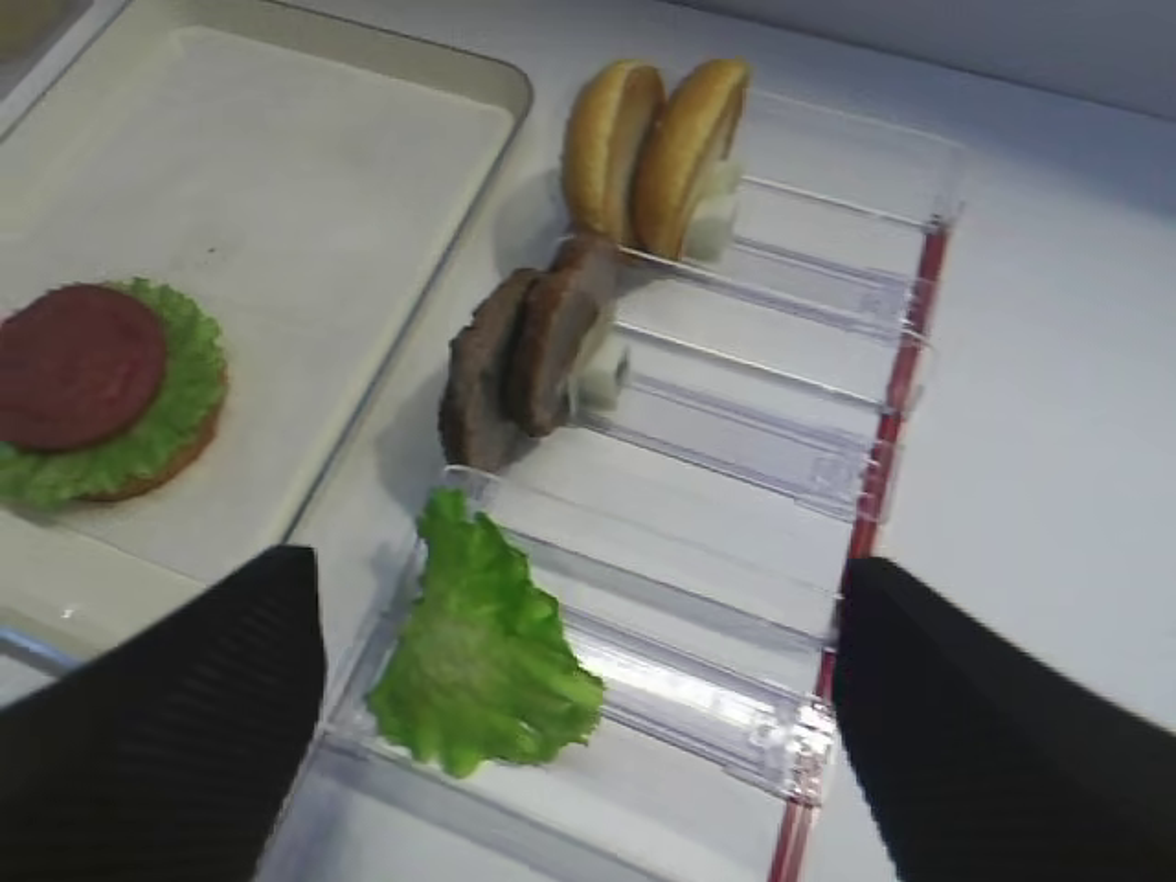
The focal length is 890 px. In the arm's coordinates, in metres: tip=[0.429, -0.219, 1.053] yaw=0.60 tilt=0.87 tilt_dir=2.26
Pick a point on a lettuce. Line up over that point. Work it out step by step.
Lettuce: pixel (482, 655)
Spot straight below the gripper: (655, 789)
Gap right in the image ≈ -0.056 m
Gap up in the image ≈ 0.036 m
Image right, in the arm's axes = (cos(yaw), sin(yaw)) = (cos(0.60), sin(0.60)) = (0.825, 0.565)
Image up, in the arm's axes = (-sin(yaw), cos(yaw)) = (-0.565, 0.825)
Move = gap right × image right + gap up × image up = -0.056 × (0.825, 0.565) + 0.036 × (-0.565, 0.825) = (-0.067, -0.002) m
New position = tip + move = (0.429, -0.219) + (-0.067, -0.002) = (0.362, -0.221) m
Distance to move = √((-0.067)² + (-0.002)²) = 0.067 m
Lined up already (within 0.02 m)? 0.067 ≥ 0.02, so no
